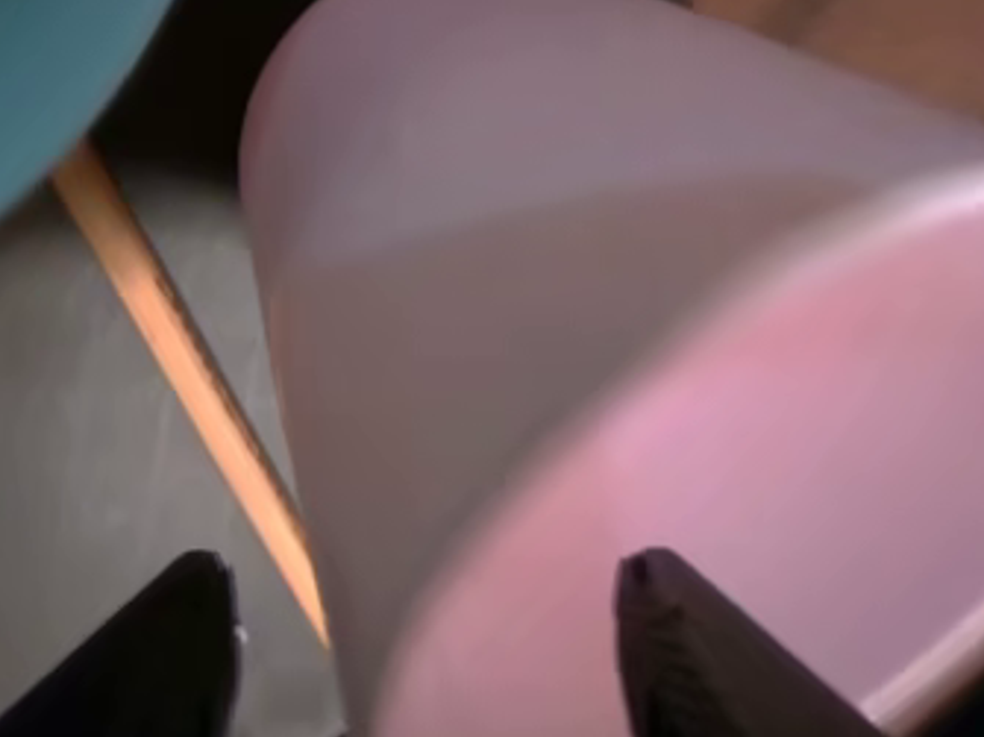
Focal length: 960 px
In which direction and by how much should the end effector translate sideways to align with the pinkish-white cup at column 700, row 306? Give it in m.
I'd say 0.02 meters to the right.
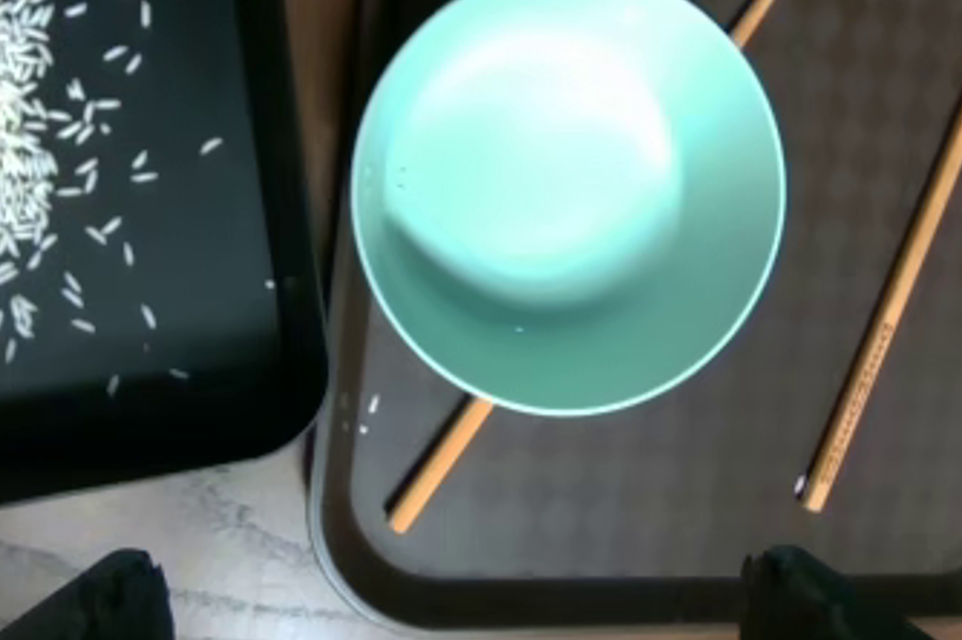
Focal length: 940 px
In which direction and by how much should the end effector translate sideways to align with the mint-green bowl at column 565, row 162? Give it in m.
I'd say 0.04 meters to the right.
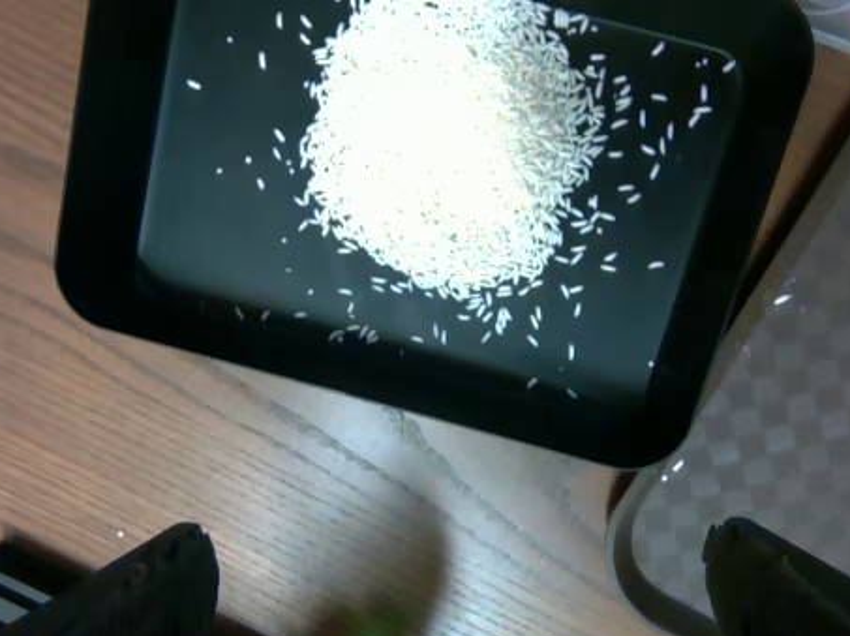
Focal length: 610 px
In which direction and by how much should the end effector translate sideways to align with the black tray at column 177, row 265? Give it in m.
I'd say 0.13 meters to the left.
